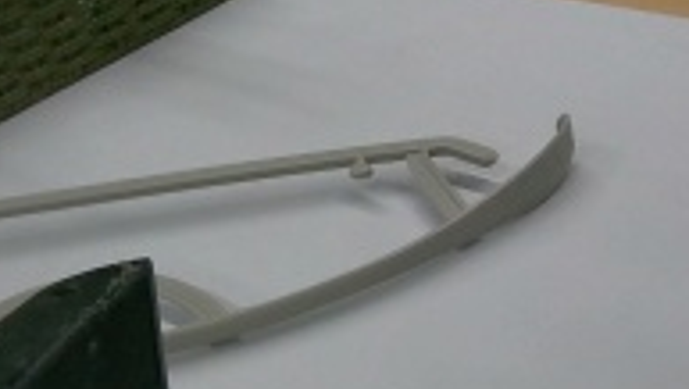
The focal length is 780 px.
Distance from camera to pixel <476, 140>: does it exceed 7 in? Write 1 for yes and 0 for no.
1
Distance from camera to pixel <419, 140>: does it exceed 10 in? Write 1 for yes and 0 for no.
1
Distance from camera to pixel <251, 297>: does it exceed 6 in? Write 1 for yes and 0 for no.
1
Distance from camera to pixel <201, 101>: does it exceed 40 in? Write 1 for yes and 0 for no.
0
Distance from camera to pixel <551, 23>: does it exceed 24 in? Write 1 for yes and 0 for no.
0
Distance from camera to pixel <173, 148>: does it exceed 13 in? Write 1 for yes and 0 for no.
1
